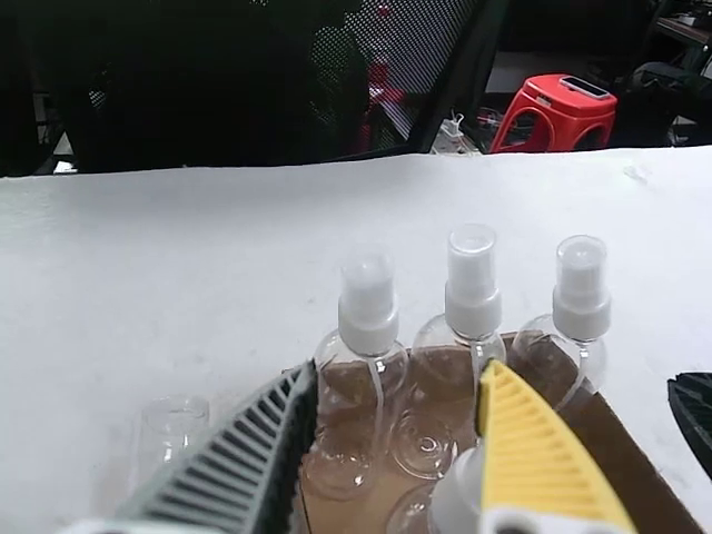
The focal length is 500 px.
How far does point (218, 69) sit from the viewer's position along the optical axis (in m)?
0.472

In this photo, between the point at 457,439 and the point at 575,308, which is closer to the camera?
the point at 575,308

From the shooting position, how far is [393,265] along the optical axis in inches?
15.22

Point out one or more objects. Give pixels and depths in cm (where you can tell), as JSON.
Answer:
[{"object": "red stool", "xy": [556, 106], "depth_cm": 145.4}, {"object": "small clear cap", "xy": [170, 423]}]

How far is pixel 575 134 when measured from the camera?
57.85 inches

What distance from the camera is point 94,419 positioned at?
0.872ft

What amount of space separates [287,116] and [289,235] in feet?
0.645

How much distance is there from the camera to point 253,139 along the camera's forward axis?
551 millimetres

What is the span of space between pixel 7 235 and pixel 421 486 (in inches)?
12.85

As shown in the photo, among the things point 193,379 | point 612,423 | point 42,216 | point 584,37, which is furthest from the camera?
point 584,37

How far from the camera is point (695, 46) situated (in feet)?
4.804

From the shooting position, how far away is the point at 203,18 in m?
0.420

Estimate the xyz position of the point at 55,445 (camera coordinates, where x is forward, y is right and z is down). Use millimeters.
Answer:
(253, -152, 90)

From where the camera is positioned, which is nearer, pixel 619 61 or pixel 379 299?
pixel 379 299

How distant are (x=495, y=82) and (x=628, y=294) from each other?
190.2cm

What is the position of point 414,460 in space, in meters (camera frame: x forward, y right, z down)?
(0.271, 0.030, 0.104)

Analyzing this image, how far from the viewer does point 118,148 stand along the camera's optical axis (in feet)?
1.797

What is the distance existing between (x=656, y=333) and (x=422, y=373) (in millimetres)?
236
